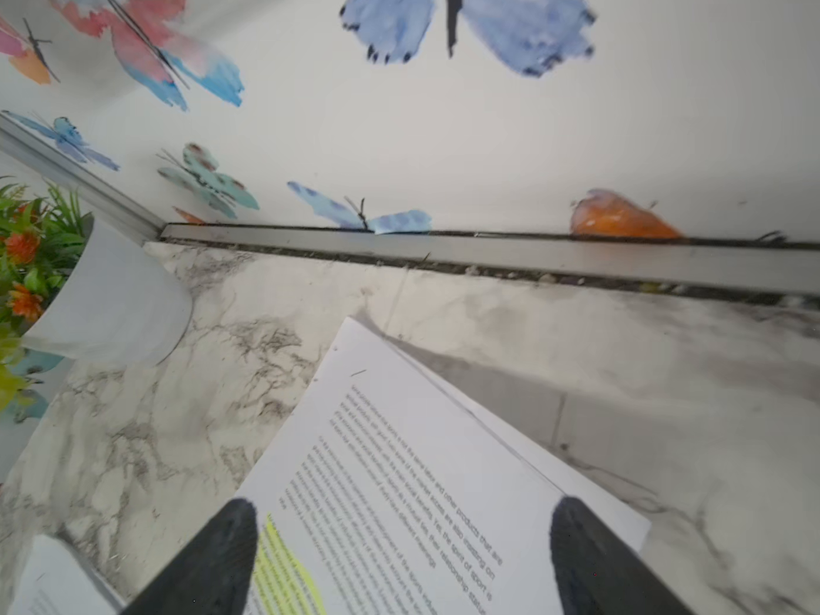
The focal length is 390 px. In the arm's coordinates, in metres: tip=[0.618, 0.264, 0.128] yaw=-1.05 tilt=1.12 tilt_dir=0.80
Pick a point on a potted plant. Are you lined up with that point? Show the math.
Potted plant: at (57, 288)
Spot straight below the gripper: (520, 547)
Gap right in the picture ≈ -0.327 m
Gap up in the picture ≈ 0.176 m
Picture right, in the arm's axes = (cos(yaw), sin(yaw)) = (cos(-1.05), sin(-1.05)) = (0.498, -0.867)
Picture up, in the arm's axes = (-sin(yaw), cos(yaw)) = (0.867, 0.498)
Move = gap right × picture right + gap up × picture up = -0.327 × (0.498, -0.867) + 0.176 × (0.867, 0.498) = (-0.010, 0.371) m
Goal = tip + move = (0.618, 0.264) + (-0.010, 0.371) = (0.608, 0.635) m
Length of the move = √((-0.010)² + 0.371²) = 0.371 m
Lined up (within 0.02 m)? 0.371 ≥ 0.02, so no
